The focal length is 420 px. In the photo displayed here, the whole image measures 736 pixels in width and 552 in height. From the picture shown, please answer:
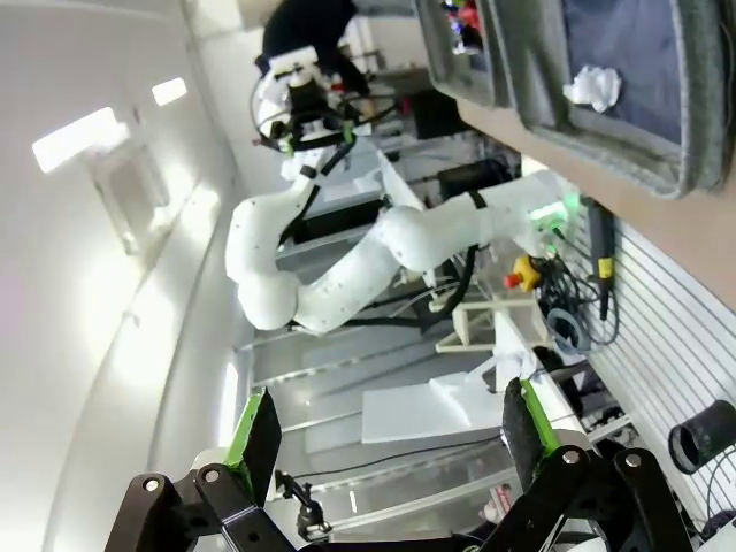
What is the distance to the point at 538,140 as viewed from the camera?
1.985 feet

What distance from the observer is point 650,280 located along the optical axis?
61.5 centimetres

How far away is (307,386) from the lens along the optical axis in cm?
382.7

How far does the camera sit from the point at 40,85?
1.78 m

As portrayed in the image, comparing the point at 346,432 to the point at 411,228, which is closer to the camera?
the point at 411,228

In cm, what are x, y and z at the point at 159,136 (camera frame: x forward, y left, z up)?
(339.3, 189.1, 140.6)

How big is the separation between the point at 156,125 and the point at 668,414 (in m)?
4.10

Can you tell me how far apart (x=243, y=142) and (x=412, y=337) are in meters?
3.56

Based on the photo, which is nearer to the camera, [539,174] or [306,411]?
[539,174]

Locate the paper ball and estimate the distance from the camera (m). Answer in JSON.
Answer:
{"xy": [595, 85], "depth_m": 0.372}

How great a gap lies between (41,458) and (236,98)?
5.03 metres

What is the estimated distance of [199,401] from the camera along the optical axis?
2.88m

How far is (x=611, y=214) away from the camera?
68.1cm

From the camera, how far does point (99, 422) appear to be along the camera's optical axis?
1.79 meters

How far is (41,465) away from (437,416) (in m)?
1.65

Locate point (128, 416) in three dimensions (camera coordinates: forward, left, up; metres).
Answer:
(2.035, 1.327, -0.719)

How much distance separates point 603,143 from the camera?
0.40 metres

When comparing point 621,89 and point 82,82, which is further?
point 82,82
